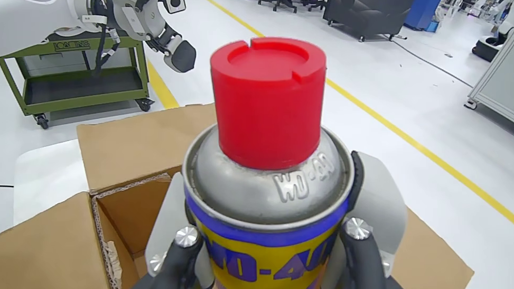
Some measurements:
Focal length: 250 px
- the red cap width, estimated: 3.0 cm.
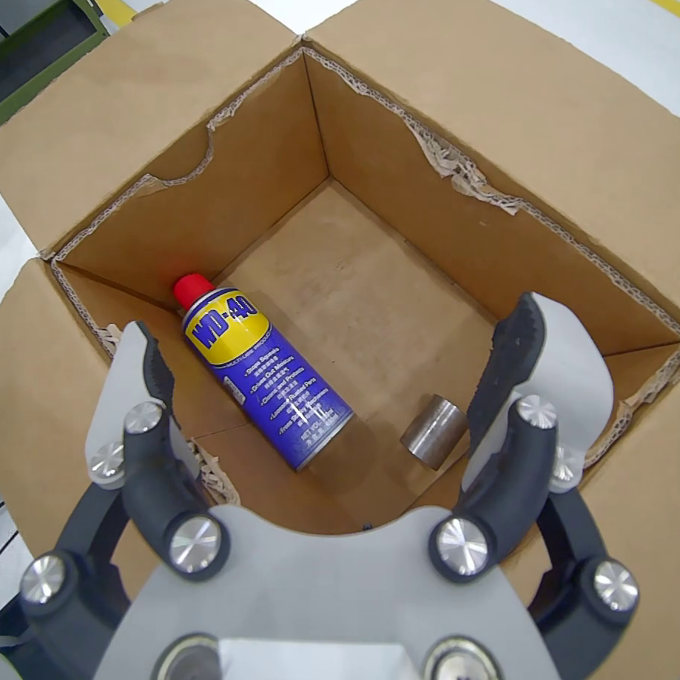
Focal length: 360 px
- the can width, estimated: 6.1 cm.
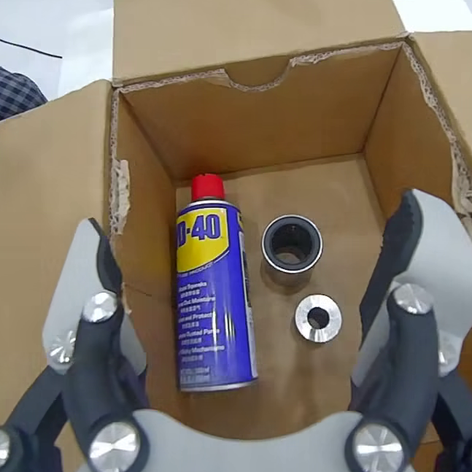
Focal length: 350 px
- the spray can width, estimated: 6.2 cm.
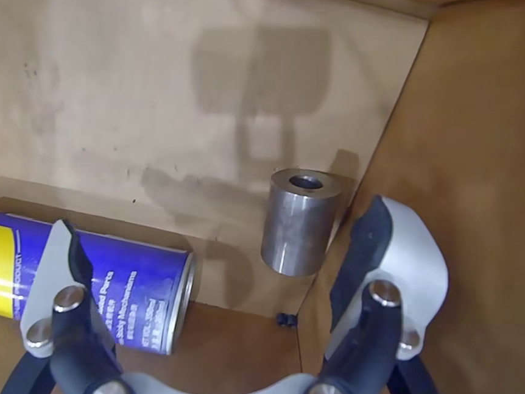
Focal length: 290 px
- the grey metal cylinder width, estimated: 3.6 cm.
